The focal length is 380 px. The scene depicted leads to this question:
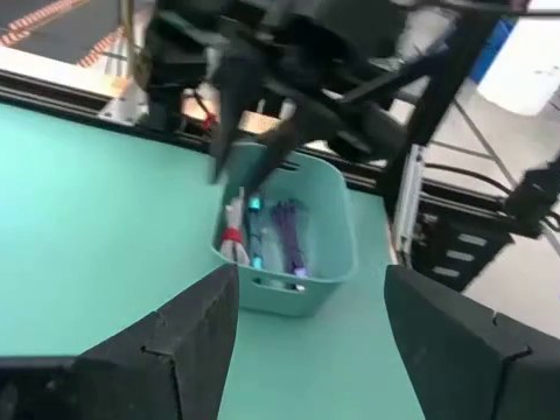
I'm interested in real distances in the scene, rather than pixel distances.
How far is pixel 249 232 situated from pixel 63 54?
111.83 inches

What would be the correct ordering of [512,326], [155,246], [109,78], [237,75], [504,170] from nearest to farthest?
[512,326]
[237,75]
[155,246]
[109,78]
[504,170]

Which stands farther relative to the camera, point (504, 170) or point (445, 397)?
point (504, 170)

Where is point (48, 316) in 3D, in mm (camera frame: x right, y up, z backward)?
(-214, -99, -345)

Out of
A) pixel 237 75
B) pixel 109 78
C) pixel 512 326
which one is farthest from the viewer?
pixel 109 78

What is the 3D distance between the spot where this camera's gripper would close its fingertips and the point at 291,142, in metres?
0.181

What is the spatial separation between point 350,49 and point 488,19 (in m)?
0.300

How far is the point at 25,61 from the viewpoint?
2.162ft

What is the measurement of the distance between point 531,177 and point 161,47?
22.72 inches

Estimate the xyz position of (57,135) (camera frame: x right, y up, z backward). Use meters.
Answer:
(-0.323, 0.108, -0.546)

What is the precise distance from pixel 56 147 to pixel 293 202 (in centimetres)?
34.2

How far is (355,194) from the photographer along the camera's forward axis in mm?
648

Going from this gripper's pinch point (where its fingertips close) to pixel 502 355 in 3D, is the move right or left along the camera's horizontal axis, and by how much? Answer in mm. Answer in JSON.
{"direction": "right", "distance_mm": 25}

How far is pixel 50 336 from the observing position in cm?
33.2

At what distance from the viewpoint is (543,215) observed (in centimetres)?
59.3

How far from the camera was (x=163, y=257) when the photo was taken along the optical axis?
436 millimetres

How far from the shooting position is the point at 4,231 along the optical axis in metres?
0.400

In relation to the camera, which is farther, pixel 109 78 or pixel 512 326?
pixel 109 78

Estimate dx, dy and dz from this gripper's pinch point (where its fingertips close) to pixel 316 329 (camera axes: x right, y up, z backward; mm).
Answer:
(31, -113, -310)

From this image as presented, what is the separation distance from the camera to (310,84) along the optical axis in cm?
25.8

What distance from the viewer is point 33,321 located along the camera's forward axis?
0.338 metres

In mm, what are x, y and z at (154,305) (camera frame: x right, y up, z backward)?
(-129, -98, -386)

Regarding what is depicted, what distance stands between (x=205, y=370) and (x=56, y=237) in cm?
41.3

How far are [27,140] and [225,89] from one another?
414mm

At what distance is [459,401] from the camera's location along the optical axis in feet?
0.230

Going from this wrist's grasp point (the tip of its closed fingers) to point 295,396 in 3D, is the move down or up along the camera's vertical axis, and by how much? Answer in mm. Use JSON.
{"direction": "down", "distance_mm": 157}
